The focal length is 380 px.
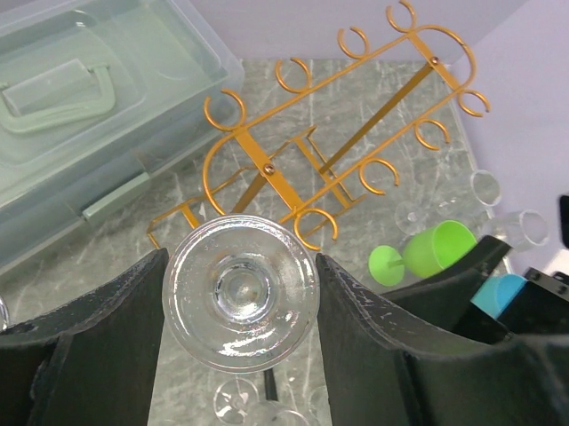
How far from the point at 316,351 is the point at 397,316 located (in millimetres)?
565

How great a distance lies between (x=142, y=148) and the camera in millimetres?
427

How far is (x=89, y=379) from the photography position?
2.85 inches

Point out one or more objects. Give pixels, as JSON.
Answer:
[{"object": "green cup", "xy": [436, 248]}]

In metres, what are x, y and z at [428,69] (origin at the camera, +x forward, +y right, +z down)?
(0.407, 0.148, -0.149)

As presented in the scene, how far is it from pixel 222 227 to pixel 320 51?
72.5cm

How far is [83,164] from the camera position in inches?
14.80

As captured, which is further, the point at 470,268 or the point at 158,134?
the point at 158,134

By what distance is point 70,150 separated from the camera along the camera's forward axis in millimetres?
365

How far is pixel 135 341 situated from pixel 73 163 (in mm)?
328

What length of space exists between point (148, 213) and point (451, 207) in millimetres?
490

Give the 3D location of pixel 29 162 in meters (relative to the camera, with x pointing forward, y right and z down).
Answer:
(0.347, -0.242, -0.048)

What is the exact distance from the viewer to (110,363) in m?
0.083

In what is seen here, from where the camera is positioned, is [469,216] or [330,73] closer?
[469,216]

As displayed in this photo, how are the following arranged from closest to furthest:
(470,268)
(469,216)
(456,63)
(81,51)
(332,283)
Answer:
1. (332,283)
2. (470,268)
3. (81,51)
4. (469,216)
5. (456,63)

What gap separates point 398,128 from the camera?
813 millimetres

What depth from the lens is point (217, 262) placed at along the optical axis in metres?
0.133

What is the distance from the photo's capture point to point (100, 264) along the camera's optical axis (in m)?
0.534
